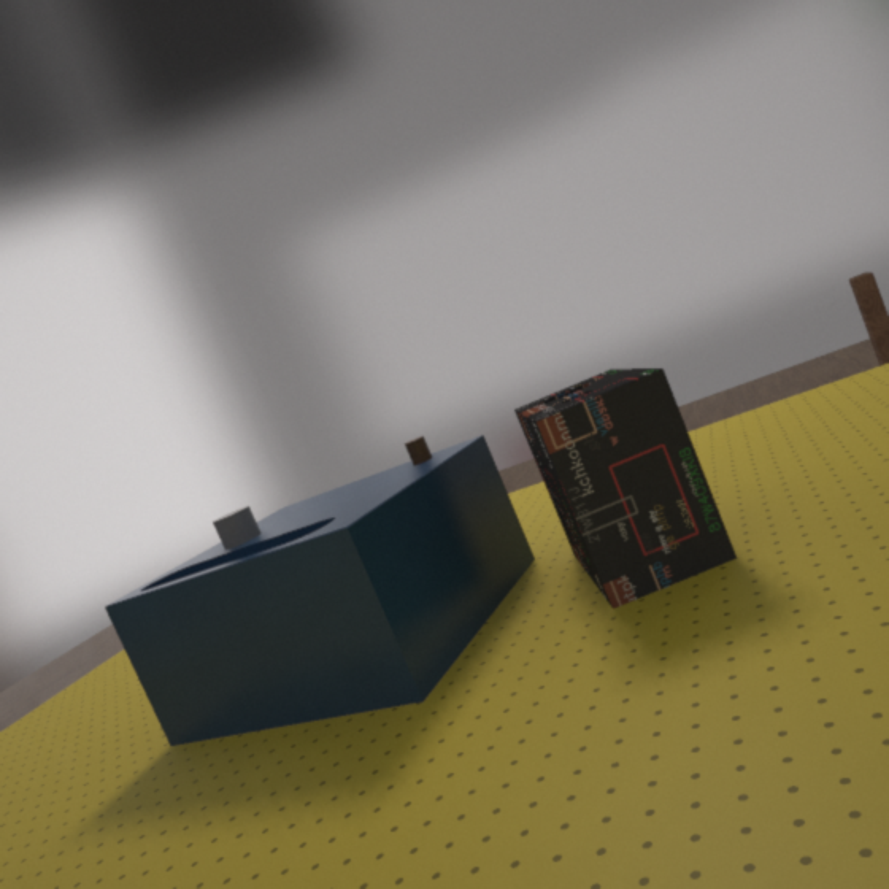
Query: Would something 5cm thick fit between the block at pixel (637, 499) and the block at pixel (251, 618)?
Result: no
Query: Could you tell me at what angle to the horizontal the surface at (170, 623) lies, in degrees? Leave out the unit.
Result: 90
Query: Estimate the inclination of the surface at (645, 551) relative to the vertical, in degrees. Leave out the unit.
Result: 0
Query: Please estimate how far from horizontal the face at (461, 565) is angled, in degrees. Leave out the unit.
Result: 90
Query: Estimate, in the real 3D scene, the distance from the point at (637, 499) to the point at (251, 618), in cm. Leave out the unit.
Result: 15
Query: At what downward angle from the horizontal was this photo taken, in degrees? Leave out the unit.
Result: 5
